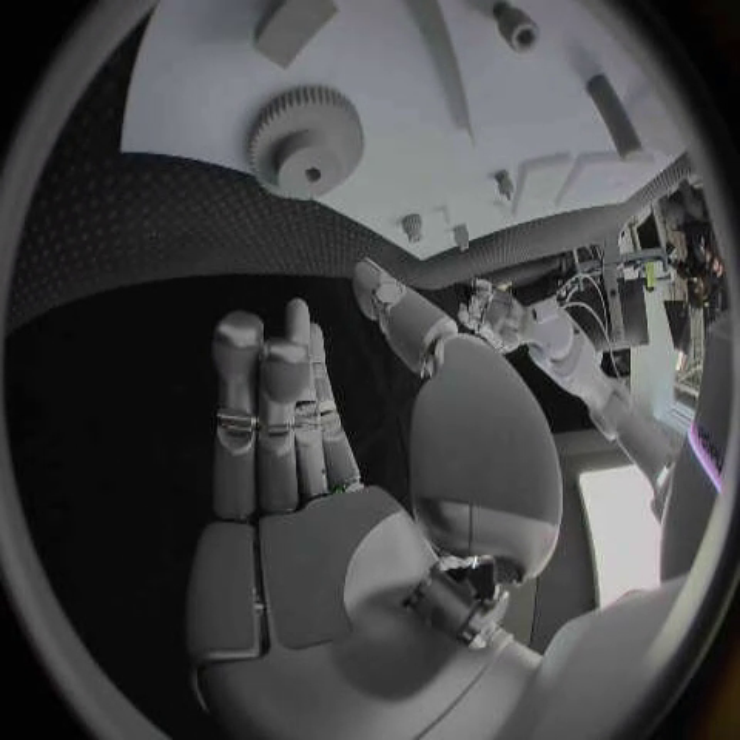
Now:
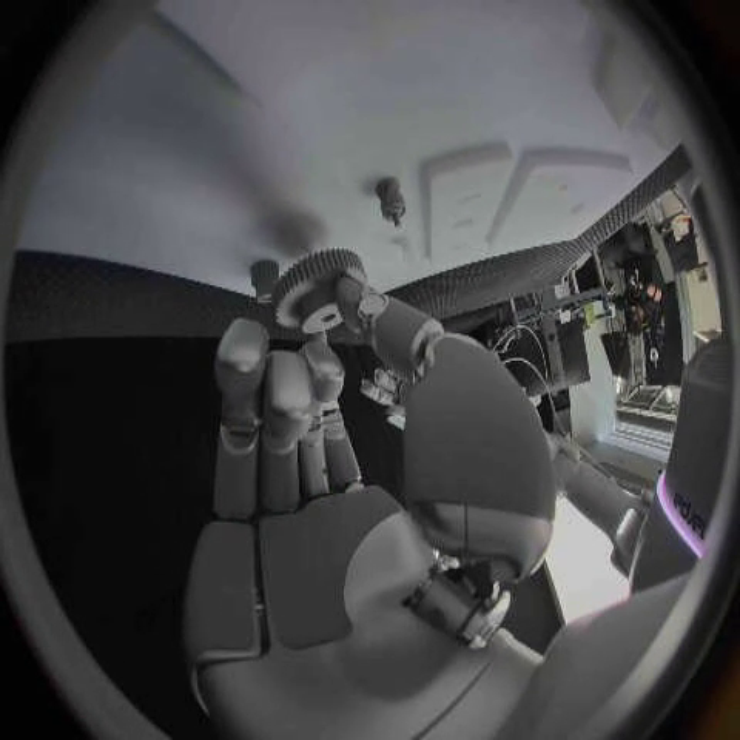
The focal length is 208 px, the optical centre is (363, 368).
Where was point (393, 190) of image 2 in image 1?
[507, 178]
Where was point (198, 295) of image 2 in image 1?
[353, 237]
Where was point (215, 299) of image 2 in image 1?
[361, 241]
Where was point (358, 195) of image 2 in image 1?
[484, 179]
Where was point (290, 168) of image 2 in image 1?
[458, 164]
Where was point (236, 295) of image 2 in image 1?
[378, 238]
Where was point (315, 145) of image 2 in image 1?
[474, 155]
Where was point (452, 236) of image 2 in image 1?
[531, 201]
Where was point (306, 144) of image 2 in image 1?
[470, 154]
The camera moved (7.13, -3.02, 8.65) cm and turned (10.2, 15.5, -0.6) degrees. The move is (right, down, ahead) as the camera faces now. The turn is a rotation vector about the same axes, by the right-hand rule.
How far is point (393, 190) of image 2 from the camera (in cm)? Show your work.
Match in image 1: (507, 178)
Lens distortion: too large to triangulate
Depth by eye ≈ 9.7 cm
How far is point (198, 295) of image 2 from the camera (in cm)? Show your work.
Match in image 1: (353, 237)
Lens distortion: too large to triangulate
Depth by eye ≈ 14.2 cm
